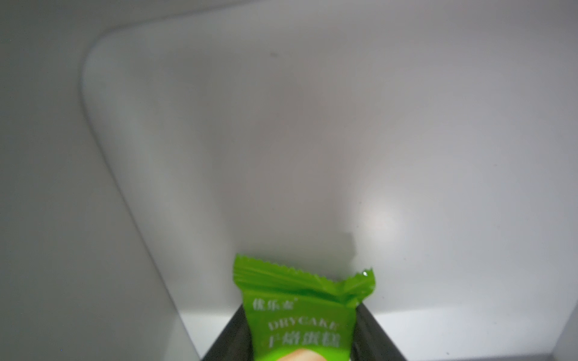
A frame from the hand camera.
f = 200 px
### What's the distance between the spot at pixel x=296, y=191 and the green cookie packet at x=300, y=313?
4.0 cm.

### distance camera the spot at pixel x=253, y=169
6.5 cm.

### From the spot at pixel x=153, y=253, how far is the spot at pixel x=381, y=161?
8.8 cm.

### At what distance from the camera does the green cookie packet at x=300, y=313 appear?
7.0 cm.

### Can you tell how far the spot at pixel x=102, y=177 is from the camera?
6.5 cm.

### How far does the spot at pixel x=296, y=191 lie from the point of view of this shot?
6.7 cm.

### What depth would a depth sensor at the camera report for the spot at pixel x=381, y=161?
6.3 cm.

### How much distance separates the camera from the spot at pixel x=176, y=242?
7.5 cm.

